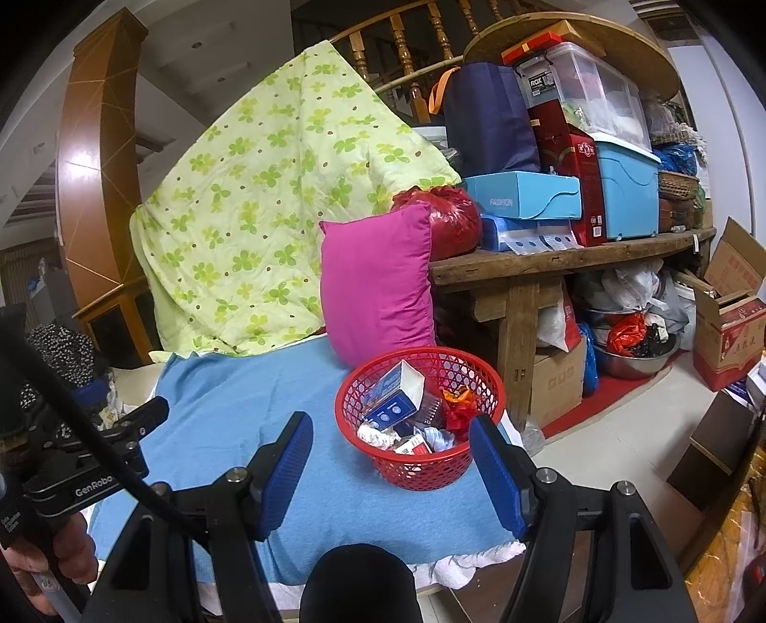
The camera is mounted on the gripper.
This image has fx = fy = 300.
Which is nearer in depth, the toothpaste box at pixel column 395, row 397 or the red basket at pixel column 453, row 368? toothpaste box
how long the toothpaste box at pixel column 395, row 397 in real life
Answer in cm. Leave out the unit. 10.2
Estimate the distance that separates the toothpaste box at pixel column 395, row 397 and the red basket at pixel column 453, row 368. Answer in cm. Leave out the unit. 16.5
